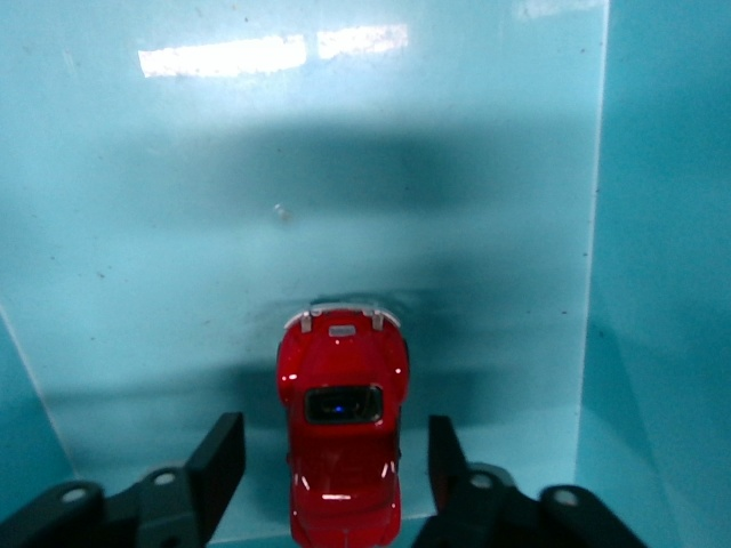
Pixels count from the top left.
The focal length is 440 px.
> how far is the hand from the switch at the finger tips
No switch in this image.
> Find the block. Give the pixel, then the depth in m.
No block visible.
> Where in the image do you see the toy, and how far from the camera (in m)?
(343, 440), 0.144 meters
